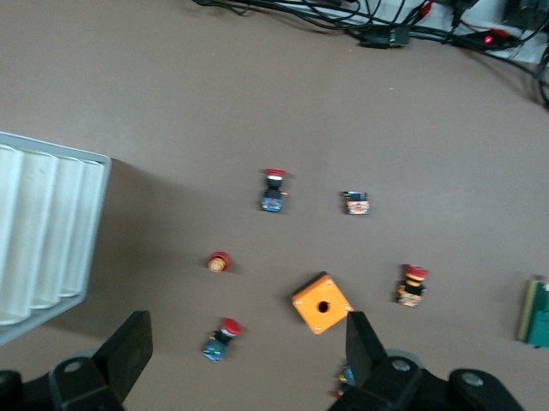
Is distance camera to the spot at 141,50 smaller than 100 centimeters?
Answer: yes
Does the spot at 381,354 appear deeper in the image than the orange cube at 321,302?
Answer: no
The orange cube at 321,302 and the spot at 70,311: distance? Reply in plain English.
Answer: Close to 49.0 centimeters.
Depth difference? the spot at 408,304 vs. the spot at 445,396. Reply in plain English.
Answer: Roughly 52.1 centimeters.
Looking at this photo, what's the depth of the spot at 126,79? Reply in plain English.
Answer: Somewhere near 63.2 centimeters.
